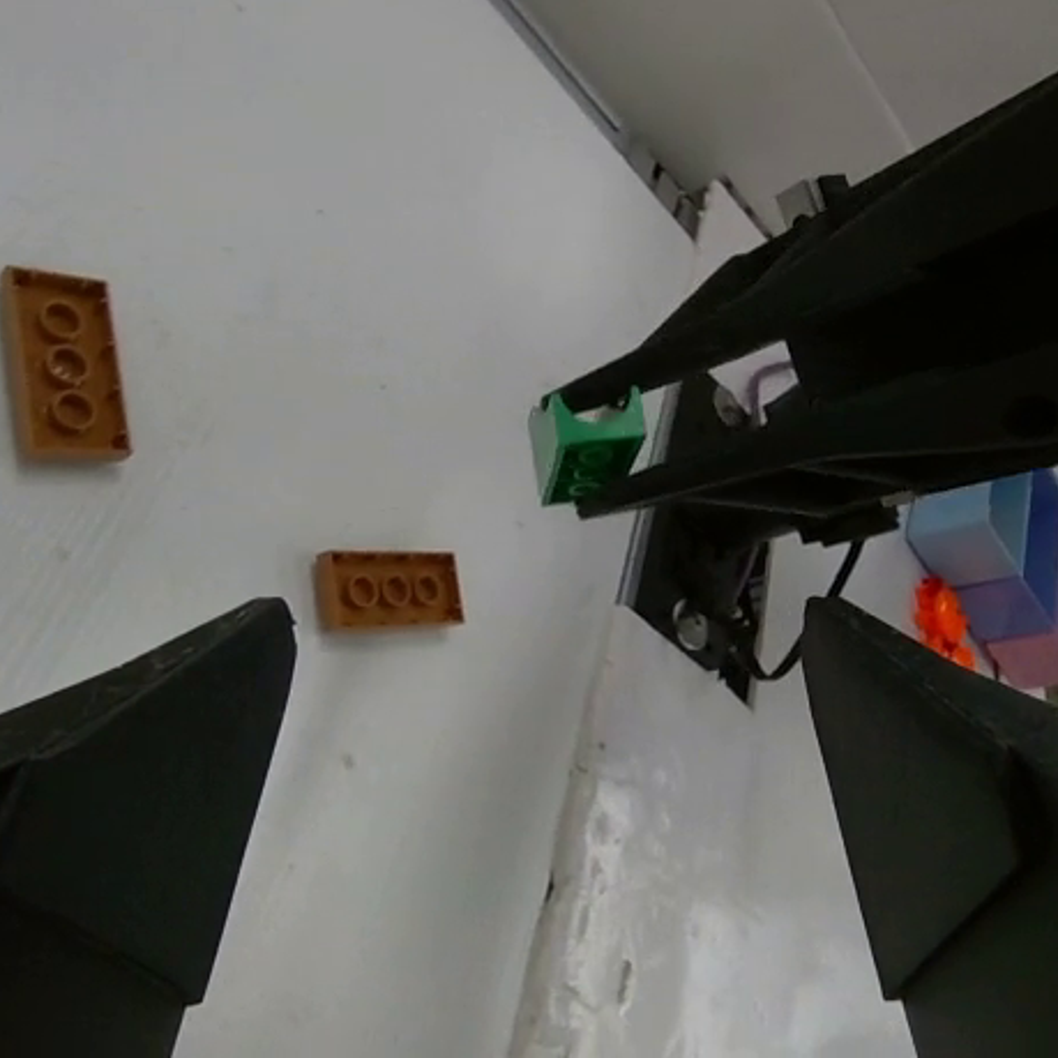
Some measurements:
If you trim the photo inward from its right edge, which gets cut off first, the small green brick near 582,452 or the lego near 54,314?
a: the small green brick b: the lego
a
Is the claim 'the lego near 54,314 is not on the left side of the photo' correct?
a: no b: yes
a
